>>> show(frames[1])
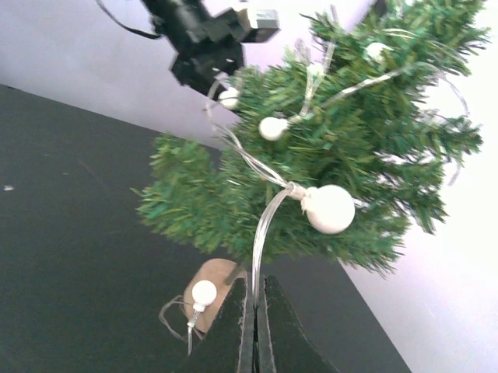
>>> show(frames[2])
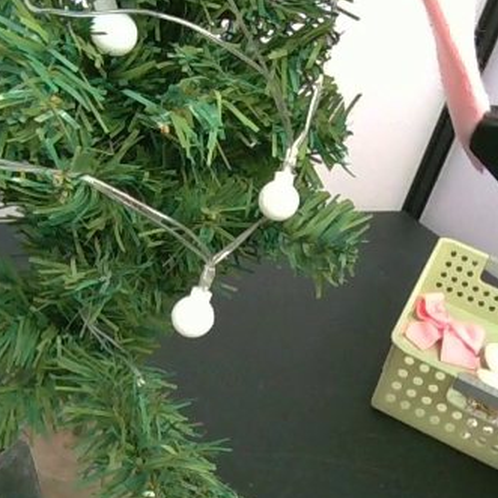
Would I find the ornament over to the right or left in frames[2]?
left
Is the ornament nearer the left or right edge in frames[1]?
right
